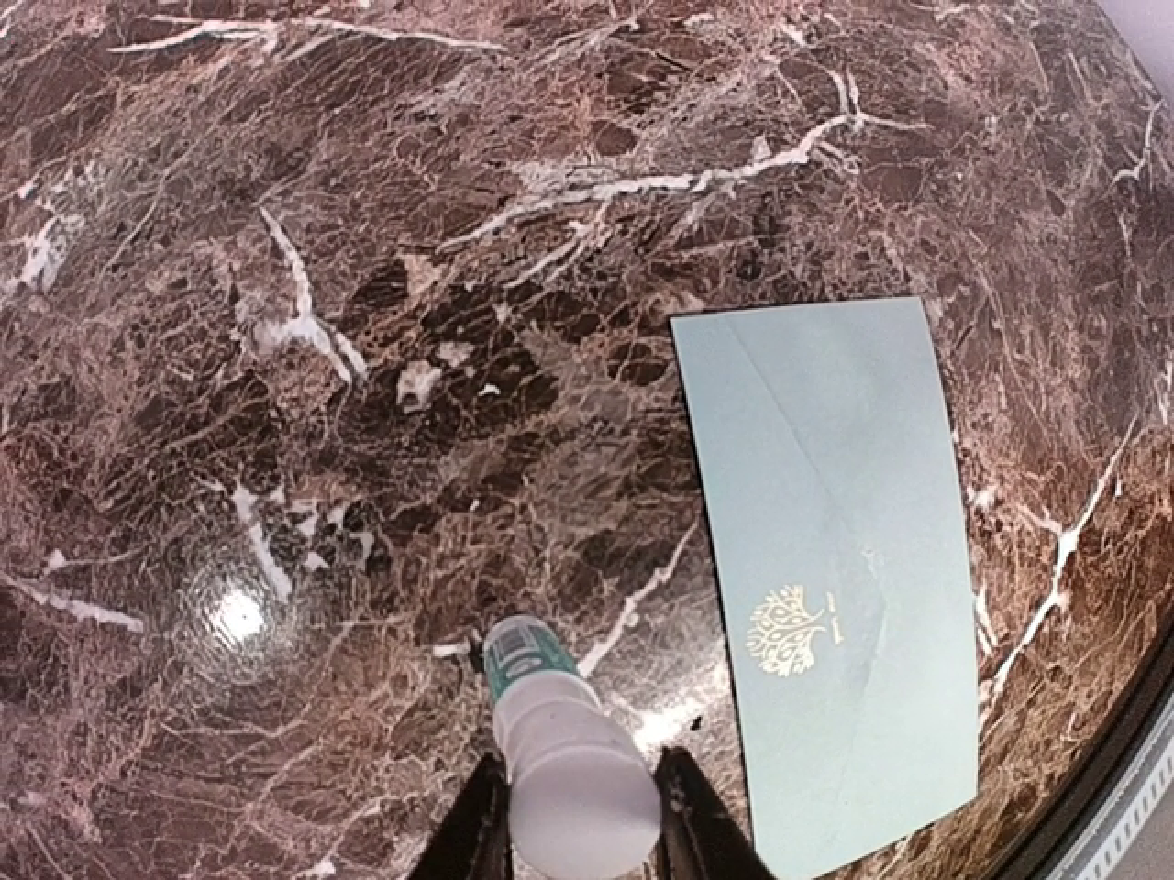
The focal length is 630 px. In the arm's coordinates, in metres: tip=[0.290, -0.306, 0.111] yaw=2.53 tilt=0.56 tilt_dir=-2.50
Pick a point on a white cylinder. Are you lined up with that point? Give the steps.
White cylinder: at (584, 798)
Going straight down, the gripper lands at: (586, 776)
Offset right in the picture ≈ -0.003 m
Offset up in the picture ≈ 0.003 m
Picture right, in the arm's axes = (cos(yaw), sin(yaw)) = (cos(2.53), sin(2.53)) = (-0.819, 0.574)
Picture up, in the arm's axes = (-sin(yaw), cos(yaw)) = (-0.574, -0.819)
Move = offset right × picture right + offset up × picture up = -0.003 × (-0.819, 0.574) + 0.003 × (-0.574, -0.819) = (0.001, -0.004) m
Goal = tip + move = (0.290, -0.306) + (0.001, -0.004) = (0.291, -0.310) m
Length of the move = √(0.001² + (-0.004)²) = 0.004 m
Lined up (within 0.02 m)? 0.004 < 0.02, so yes
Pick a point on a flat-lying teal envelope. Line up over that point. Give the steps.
Flat-lying teal envelope: at (817, 407)
Going straight down, the gripper lands at: (586, 776)
Offset right in the picture ≈ 0.101 m
Offset up in the picture ≈ 0.078 m
Picture right, in the arm's axes = (cos(yaw), sin(yaw)) = (cos(2.53), sin(2.53)) = (-0.819, 0.574)
Picture up, in the arm's axes = (-sin(yaw), cos(yaw)) = (-0.574, -0.819)
Move = offset right × picture right + offset up × picture up = 0.101 × (-0.819, 0.574) + 0.078 × (-0.574, -0.819) = (-0.127, -0.006) m
Goal = tip + move = (0.290, -0.306) + (-0.127, -0.006) = (0.163, -0.312) m
Length of the move = √((-0.127)² + (-0.006)²) = 0.127 m
Lined up before moving (within 0.02 m)? 0.127 ≥ 0.02, so no
